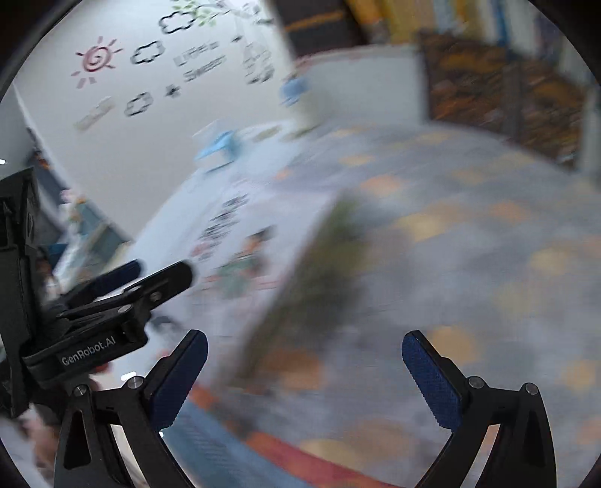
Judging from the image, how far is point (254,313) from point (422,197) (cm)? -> 26
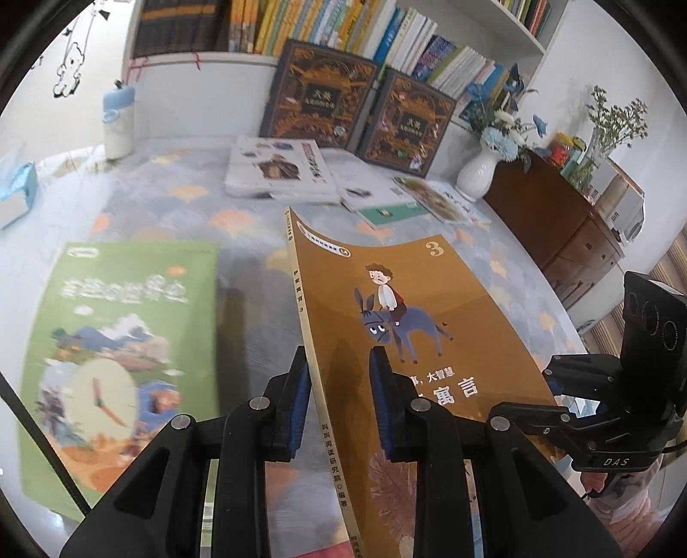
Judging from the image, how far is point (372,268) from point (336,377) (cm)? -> 11
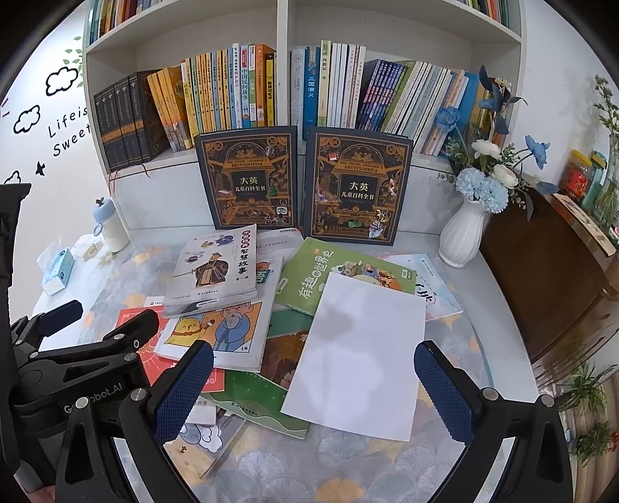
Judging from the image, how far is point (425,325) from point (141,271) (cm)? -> 58
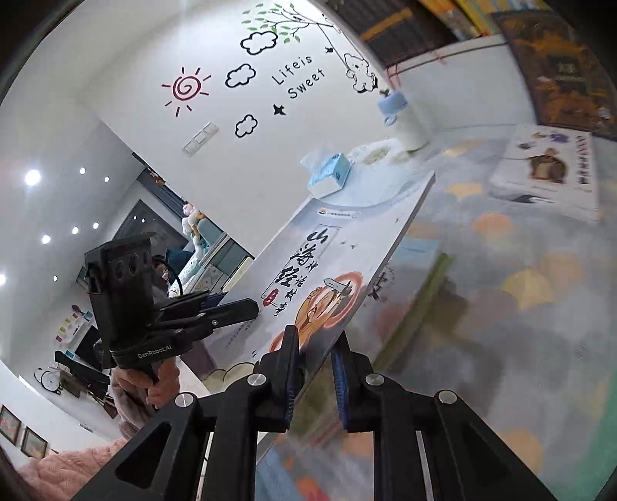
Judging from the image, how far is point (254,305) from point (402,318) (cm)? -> 12
